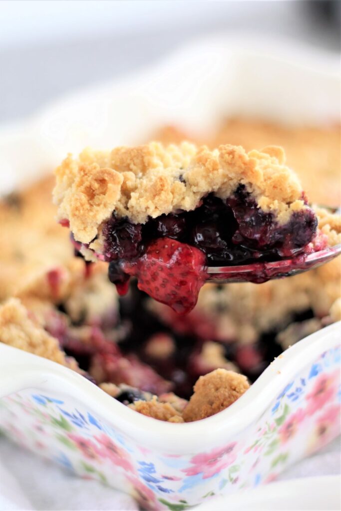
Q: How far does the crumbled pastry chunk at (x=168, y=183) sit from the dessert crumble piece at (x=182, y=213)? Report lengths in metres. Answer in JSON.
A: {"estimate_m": 0.011}
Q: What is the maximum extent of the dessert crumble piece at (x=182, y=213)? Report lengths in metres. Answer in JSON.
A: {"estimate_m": 0.077}
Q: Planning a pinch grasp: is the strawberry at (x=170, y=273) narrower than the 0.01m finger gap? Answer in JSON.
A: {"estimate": false}
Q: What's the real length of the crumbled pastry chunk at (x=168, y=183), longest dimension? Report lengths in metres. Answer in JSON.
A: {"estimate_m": 0.072}
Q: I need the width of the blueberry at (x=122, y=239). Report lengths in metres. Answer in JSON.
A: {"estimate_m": 0.012}
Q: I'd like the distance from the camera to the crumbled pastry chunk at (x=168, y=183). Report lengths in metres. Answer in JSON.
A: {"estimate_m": 0.262}
